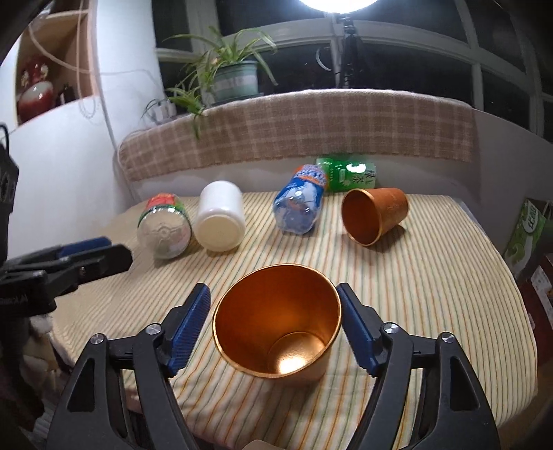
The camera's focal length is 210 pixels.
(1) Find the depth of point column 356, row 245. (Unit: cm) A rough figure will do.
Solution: 26 cm
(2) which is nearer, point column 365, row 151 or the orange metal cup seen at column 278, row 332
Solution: the orange metal cup seen at column 278, row 332
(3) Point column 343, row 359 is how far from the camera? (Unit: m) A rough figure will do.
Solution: 0.15 m
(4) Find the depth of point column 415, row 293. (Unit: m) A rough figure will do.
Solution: 0.18 m
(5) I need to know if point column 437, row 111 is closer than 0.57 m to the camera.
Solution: yes
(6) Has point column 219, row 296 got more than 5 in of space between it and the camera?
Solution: yes
